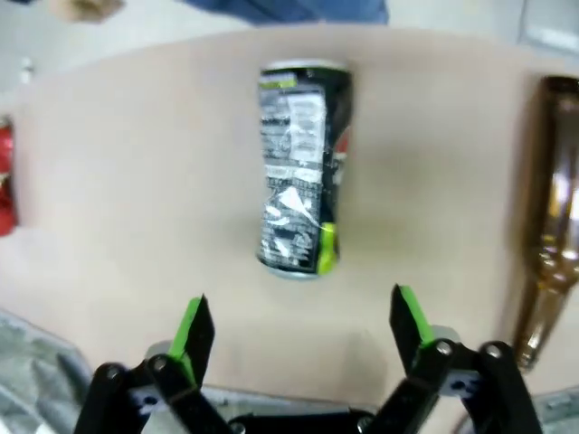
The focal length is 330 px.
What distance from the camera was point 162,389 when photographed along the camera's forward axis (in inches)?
3.32

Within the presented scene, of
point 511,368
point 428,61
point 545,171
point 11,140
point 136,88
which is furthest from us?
point 11,140

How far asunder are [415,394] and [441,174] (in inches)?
5.87

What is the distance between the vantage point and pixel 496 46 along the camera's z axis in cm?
15.6

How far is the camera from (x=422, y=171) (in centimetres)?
19.2

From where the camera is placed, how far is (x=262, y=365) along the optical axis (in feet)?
0.879

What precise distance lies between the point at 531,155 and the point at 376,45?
12.2 centimetres

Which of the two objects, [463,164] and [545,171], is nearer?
[545,171]

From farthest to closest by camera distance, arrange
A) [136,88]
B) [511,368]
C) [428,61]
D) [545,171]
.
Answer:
[136,88] → [428,61] → [545,171] → [511,368]

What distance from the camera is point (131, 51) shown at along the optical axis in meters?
0.210

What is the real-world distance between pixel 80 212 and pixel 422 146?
28.9 centimetres

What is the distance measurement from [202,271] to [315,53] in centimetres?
17.8

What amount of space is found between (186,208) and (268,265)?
9.2 cm

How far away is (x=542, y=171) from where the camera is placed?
0.498 feet

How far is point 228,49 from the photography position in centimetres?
19.5

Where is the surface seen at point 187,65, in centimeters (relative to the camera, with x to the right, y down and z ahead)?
(-7.1, -10.9, 20.4)

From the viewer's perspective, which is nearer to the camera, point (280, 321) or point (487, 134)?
point (487, 134)

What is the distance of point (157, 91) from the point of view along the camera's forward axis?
8.43 inches

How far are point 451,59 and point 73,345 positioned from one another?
1.586ft

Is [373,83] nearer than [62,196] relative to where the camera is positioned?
Yes

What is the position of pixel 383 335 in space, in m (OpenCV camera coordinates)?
(0.070, 0.085, 0.233)

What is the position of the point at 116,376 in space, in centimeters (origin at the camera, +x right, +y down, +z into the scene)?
(-5.6, 4.9, 8.8)

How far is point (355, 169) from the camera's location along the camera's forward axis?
20.1cm
